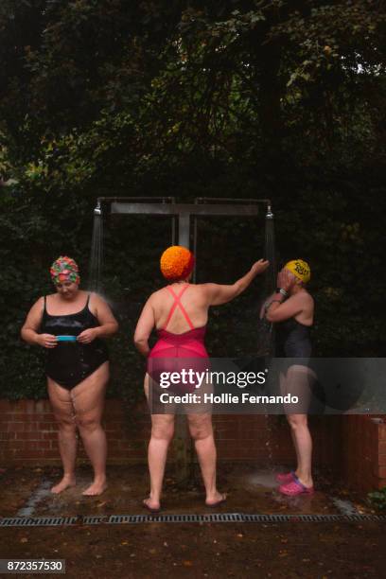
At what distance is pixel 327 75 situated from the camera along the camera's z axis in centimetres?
831

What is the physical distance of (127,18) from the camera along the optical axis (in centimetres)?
672

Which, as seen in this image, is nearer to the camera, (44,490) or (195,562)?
(195,562)

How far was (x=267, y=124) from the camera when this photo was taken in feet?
28.0

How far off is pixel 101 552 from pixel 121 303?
9.18 feet

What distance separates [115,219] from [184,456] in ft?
8.23

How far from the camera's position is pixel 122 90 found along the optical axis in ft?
21.0

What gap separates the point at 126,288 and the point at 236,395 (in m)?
1.43

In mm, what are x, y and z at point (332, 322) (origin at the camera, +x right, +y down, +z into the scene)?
(1303, 305, 7035)

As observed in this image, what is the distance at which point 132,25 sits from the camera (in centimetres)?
698

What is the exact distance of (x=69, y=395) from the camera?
5758 mm

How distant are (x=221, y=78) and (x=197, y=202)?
9.84 feet

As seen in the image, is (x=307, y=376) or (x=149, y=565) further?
(x=307, y=376)

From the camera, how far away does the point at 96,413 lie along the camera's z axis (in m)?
5.78

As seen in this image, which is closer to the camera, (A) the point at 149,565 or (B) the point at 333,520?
(A) the point at 149,565

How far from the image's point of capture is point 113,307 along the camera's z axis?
6906 mm

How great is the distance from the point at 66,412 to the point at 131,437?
3.78ft

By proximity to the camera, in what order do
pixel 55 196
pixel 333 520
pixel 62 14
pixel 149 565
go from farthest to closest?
pixel 55 196
pixel 62 14
pixel 333 520
pixel 149 565

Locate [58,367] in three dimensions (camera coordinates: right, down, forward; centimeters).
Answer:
(-102, 59, 572)

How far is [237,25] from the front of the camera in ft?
19.5

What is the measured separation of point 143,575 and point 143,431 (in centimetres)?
259

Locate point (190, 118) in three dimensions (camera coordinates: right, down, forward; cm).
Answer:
(-3, -192, 848)

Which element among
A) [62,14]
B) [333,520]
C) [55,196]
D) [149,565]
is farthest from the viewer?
[55,196]
